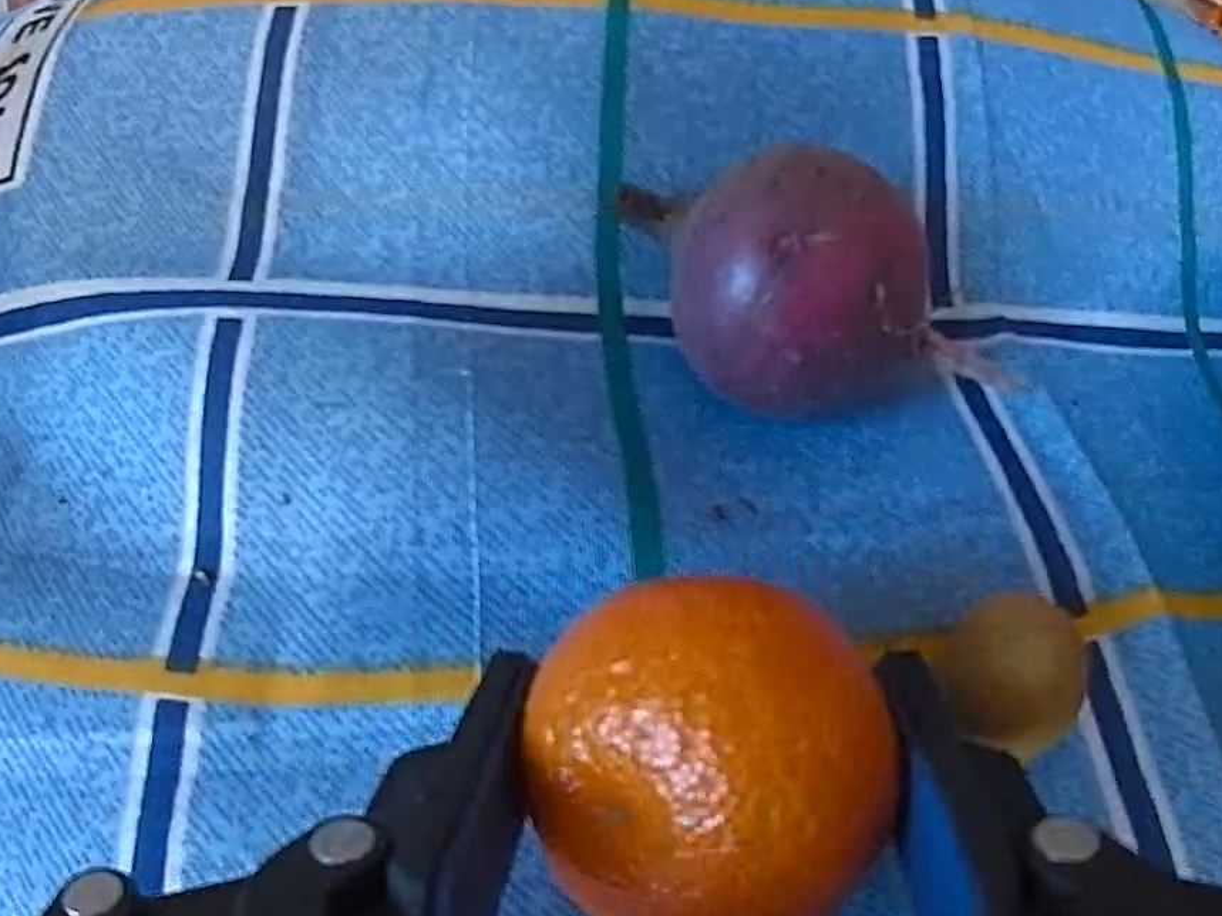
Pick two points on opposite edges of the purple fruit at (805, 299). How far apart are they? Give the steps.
Actual size ≈ 5.0 cm
Opposite edges: (762, 150), (838, 413)
Size in pixels = √((838 - 762)² + (413 - 150)²) = 274 px
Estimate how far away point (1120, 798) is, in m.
0.128
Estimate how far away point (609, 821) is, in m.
0.088
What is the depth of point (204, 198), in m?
0.162
